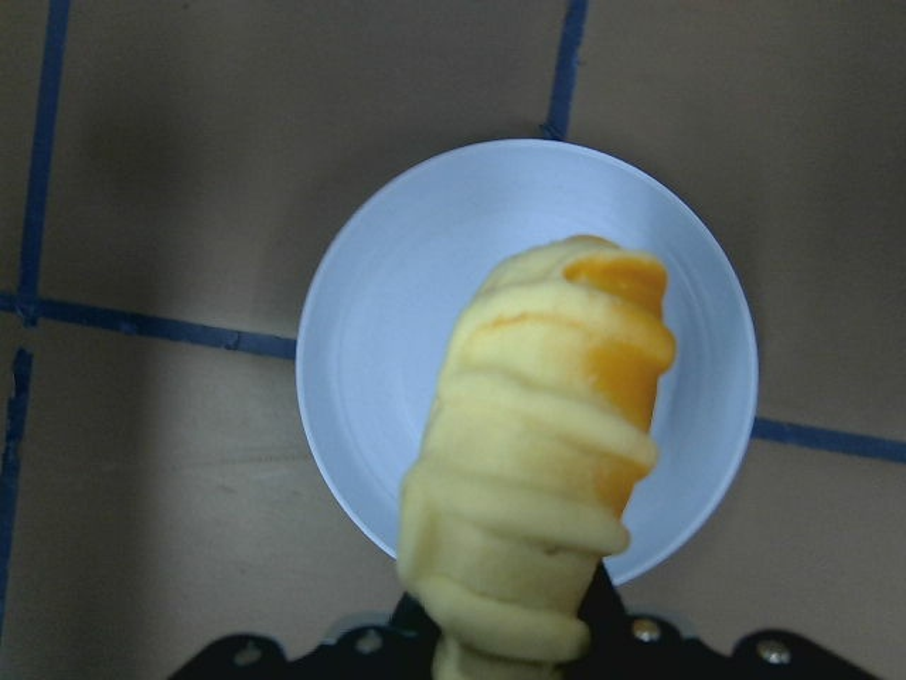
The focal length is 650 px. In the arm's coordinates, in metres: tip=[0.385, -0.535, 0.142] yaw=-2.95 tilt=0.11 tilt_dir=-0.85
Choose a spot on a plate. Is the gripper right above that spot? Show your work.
Plate: at (406, 262)
Spot straight below the gripper: (505, 581)
Error right in the picture ≈ -0.042 m
Error up in the picture ≈ 0.094 m
Picture right, in the arm's axes = (cos(yaw), sin(yaw)) = (cos(-2.95), sin(-2.95)) = (-0.982, -0.190)
Picture up, in the arm's axes = (-sin(yaw), cos(yaw)) = (0.190, -0.982)
Move = error right × picture right + error up × picture up = -0.042 × (-0.982, -0.190) + 0.094 × (0.190, -0.982) = (0.059, -0.084) m
Goal = tip + move = (0.385, -0.535) + (0.059, -0.084) = (0.444, -0.619) m
Length of the move = √(0.059² + (-0.084)²) = 0.103 m
Lined up (within 0.02 m)? 0.103 ≥ 0.02, so no
